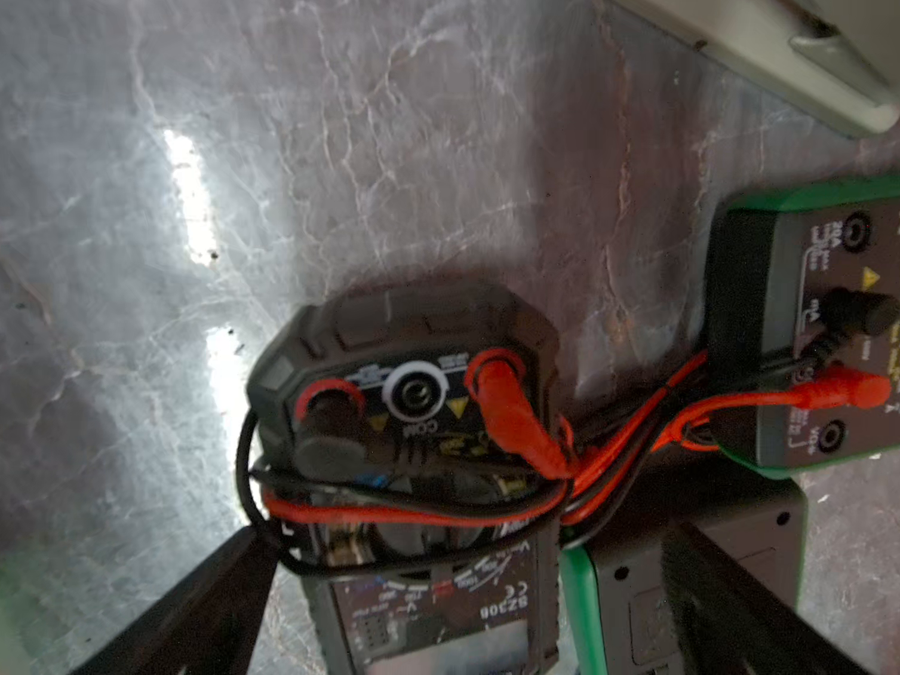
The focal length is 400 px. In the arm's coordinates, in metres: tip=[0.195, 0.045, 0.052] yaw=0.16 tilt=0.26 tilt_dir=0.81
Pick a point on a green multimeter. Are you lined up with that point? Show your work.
Green multimeter: pixel (892, 336)
Going straight down, the gripper lands at: (462, 529)
Error right in the picture ≈ 0.126 m
Error up in the picture ≈ 0.035 m
Picture right, in the arm's axes = (cos(yaw), sin(yaw)) = (cos(0.16), sin(0.16)) = (0.987, 0.159)
Picture up, in the arm's axes = (-sin(yaw), cos(yaw)) = (-0.159, 0.987)
Move = error right × picture right + error up × picture up = 0.126 × (0.987, 0.159) + 0.035 × (-0.159, 0.987) = (0.119, 0.055) m
Goal = tip + move = (0.195, 0.045) + (0.119, 0.055) = (0.314, 0.100) m
Length of the move = √(0.119² + 0.055²) = 0.131 m
Lined up (within 0.02 m)? 0.131 ≥ 0.02, so no
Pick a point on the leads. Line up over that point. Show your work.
Leads: pixel (627, 436)
Going straight down, the gripper lands at: (462, 529)
Error right in the picture ≈ 0.058 m
Error up in the picture ≈ 0.003 m
Picture right, in the arm's axes = (cos(yaw), sin(yaw)) = (cos(0.16), sin(0.16)) = (0.987, 0.159)
Picture up, in the arm's axes = (-sin(yaw), cos(yaw)) = (-0.159, 0.987)
Move = error right × picture right + error up × picture up = 0.058 × (0.987, 0.159) + 0.003 × (-0.159, 0.987) = (0.057, 0.012) m
Goal = tip + move = (0.195, 0.045) + (0.057, 0.012) = (0.252, 0.057) m
Length of the move = √(0.057² + 0.012²) = 0.058 m
Lined up before moving (within 0.02 m)? 0.058 ≥ 0.02, so no
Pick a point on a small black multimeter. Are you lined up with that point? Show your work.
Small black multimeter: pixel (404, 393)
Going straight down, the gripper lands at: (462, 529)
Error right in the picture ≈ -0.012 m
Error up in the picture ≈ 0.033 m
Picture right, in the arm's axes = (cos(yaw), sin(yaw)) = (cos(0.16), sin(0.16)) = (0.987, 0.159)
Picture up, in the arm's axes = (-sin(yaw), cos(yaw)) = (-0.159, 0.987)
Move = error right × picture right + error up × picture up = -0.012 × (0.987, 0.159) + 0.033 × (-0.159, 0.987) = (-0.017, 0.031) m
Goal = tip + move = (0.195, 0.045) + (-0.017, 0.031) = (0.178, 0.076) m
Length of the move = √((-0.017)² + 0.031²) = 0.035 m
Lined up (within 0.02 m)? 0.035 ≥ 0.02, so no
